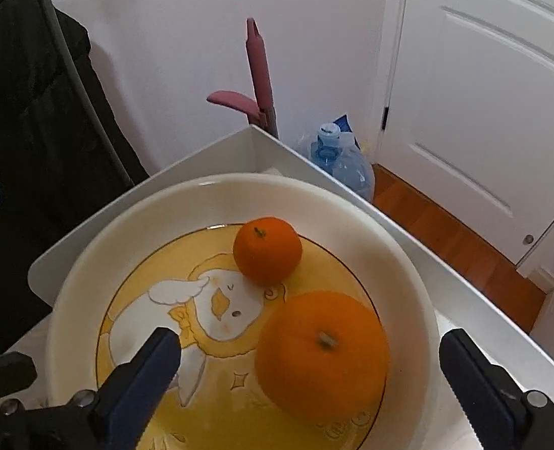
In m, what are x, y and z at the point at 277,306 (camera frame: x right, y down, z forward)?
(0.000, 0.043, 0.159)

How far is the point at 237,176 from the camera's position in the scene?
0.183 meters

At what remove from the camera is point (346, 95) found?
98.3 centimetres

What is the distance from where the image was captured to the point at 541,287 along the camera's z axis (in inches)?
33.68

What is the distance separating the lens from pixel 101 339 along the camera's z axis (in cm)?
14.9

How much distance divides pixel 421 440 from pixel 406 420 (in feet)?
0.039

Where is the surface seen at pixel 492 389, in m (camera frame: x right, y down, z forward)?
(0.057, 0.044, 0.059)

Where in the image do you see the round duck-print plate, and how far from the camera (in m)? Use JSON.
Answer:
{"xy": [411, 282], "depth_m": 0.130}

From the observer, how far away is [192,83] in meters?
0.621

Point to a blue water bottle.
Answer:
(341, 157)

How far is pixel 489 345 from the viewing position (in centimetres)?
12.5

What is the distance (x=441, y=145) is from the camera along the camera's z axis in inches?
38.58

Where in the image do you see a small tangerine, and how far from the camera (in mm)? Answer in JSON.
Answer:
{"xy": [267, 248], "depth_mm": 149}

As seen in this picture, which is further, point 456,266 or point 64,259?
point 456,266

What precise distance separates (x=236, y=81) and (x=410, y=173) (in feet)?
2.720

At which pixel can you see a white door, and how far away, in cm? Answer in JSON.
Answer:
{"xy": [524, 66], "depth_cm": 56.4}

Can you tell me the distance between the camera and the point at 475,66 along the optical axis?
698 mm

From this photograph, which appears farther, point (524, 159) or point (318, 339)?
point (524, 159)

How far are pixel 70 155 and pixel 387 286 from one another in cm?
44.4

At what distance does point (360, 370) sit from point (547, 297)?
124.5 centimetres

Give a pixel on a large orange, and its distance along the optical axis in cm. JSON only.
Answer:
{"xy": [322, 357], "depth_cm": 10.0}

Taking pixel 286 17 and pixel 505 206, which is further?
pixel 505 206
